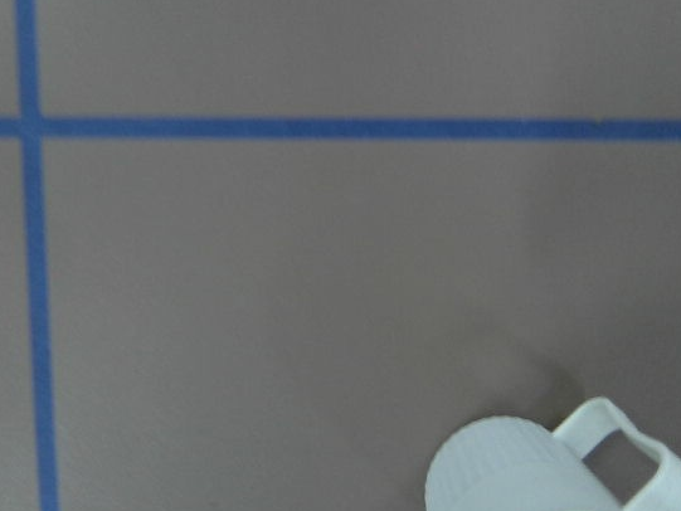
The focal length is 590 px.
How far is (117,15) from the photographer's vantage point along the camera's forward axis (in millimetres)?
306

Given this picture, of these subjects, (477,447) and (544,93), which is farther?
(544,93)

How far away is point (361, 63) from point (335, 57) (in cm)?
1.4

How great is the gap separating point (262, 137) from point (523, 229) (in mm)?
146

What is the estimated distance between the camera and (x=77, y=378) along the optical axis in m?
0.315

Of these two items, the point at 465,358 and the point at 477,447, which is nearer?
the point at 477,447

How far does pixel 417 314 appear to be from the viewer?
0.311 meters

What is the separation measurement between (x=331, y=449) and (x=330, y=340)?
5.9 cm

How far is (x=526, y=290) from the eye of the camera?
0.310m

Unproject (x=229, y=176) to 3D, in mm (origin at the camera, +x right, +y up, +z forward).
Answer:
(-58, 41, 309)

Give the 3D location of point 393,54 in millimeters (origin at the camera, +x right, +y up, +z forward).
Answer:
(28, 105, 305)

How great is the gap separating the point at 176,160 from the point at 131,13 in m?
0.080

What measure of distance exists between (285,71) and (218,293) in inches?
4.81

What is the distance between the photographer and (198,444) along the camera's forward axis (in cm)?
31.7

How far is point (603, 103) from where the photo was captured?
30.4 cm

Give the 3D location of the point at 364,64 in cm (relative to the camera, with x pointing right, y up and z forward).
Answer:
(1.3, 10.0, 30.5)

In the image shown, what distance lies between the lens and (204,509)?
0.319 meters

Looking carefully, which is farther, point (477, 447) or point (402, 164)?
point (402, 164)

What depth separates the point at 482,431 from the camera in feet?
0.943

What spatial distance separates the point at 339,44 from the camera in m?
0.305

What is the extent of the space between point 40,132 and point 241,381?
6.59 inches
